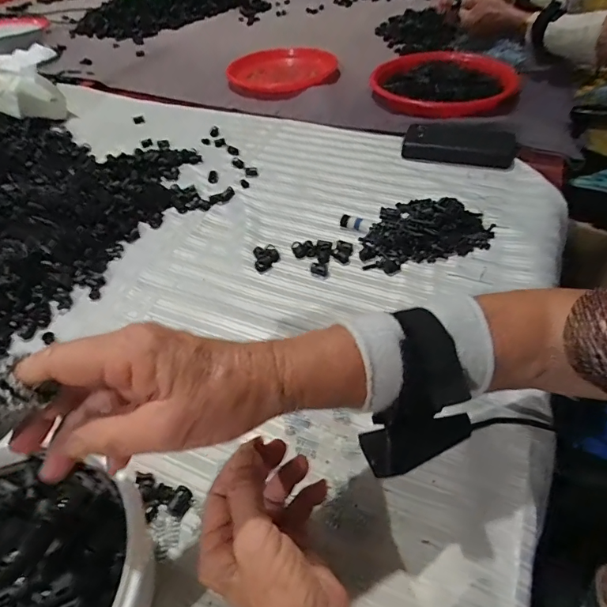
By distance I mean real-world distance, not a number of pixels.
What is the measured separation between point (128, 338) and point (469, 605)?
0.264 m

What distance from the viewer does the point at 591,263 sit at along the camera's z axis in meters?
0.745

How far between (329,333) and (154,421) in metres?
0.105

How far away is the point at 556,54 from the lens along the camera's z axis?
0.579 meters

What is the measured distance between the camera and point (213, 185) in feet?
2.001

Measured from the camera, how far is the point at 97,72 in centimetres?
88.9

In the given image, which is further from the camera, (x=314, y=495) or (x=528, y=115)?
(x=528, y=115)

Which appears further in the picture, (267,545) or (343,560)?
(343,560)

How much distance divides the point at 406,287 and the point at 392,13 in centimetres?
60.9

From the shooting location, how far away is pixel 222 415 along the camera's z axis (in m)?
0.211

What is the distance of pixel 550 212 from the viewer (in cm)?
48.5

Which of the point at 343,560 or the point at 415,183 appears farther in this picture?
the point at 415,183

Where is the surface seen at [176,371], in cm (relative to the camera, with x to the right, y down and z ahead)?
(-5.9, 3.2, 20.6)

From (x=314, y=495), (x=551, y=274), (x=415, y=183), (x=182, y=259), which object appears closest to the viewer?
(x=314, y=495)

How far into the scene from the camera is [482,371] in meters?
0.268

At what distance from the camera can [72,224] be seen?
53.1cm

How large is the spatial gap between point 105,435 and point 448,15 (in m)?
0.733

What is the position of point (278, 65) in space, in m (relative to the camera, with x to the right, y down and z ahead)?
(-0.046, -0.438, 0.810)

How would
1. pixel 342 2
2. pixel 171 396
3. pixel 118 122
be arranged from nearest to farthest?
pixel 171 396 → pixel 118 122 → pixel 342 2

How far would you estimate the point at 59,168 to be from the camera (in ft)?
2.062

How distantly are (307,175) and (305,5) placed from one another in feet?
1.943

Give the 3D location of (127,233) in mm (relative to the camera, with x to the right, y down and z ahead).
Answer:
(-217, -86, 542)

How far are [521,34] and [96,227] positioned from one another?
601 mm
